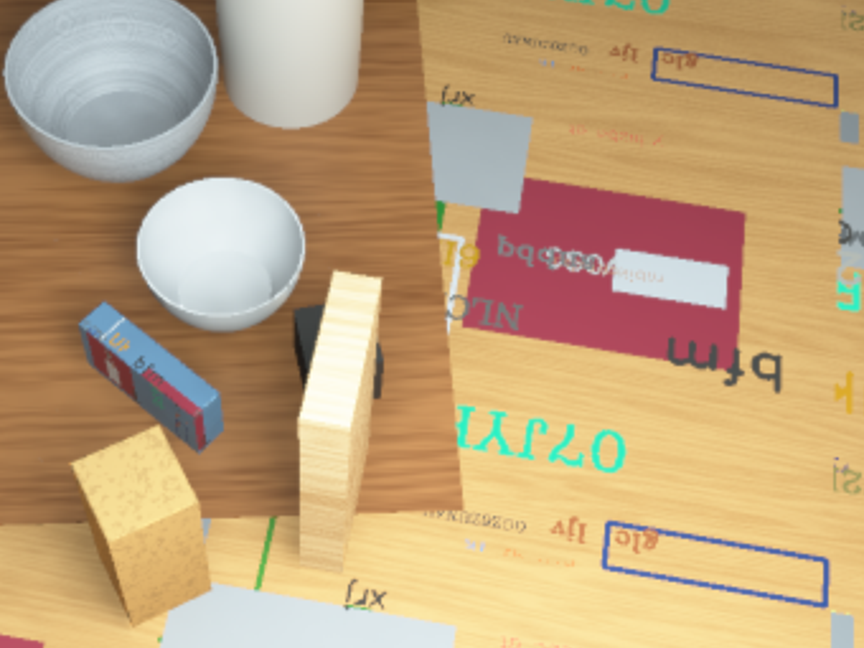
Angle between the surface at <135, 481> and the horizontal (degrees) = 0 degrees
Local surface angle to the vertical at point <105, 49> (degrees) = 27 degrees
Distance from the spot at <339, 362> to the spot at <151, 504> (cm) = 11.4 cm
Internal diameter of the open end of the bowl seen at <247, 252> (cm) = 9.3 cm
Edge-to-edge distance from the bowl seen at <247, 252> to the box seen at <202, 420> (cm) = 2.1 cm
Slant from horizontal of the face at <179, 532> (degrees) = 90 degrees
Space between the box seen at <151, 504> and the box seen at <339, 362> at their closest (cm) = 4.9 cm
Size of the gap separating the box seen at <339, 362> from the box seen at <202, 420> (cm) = 5.9 cm
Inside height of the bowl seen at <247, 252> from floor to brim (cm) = 4.6 cm
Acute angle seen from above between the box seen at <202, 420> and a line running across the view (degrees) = 39 degrees
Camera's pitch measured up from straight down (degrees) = 32 degrees
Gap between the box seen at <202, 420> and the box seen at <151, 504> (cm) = 4.2 cm
